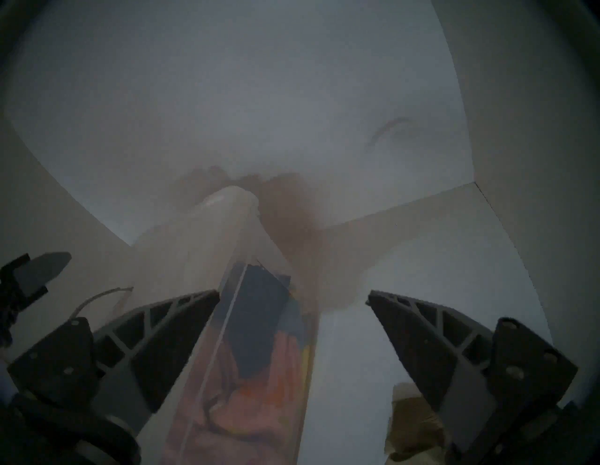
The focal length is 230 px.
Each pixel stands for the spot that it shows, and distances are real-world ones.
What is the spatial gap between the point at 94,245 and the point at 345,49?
2.706ft

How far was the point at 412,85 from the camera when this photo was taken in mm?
308

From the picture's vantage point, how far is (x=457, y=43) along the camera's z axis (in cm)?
23.0

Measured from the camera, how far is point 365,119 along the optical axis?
13.99 inches

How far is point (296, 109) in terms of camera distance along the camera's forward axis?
360 mm

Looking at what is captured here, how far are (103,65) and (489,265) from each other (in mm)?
715

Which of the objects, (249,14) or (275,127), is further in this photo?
(275,127)

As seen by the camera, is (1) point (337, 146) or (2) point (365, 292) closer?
(2) point (365, 292)

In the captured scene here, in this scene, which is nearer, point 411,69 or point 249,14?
point 249,14

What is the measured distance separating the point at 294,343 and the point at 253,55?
417 mm

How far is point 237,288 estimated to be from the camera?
0.23 metres

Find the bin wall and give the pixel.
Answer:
(260,373)

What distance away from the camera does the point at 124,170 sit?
492 mm

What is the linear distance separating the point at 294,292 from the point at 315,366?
11.4 centimetres

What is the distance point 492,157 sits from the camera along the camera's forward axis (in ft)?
0.92

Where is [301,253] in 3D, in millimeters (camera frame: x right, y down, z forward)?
(12, 54, 510)

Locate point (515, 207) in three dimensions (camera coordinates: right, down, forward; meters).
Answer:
(0.287, -0.028, 0.253)

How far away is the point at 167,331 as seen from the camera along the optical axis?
0.07 m
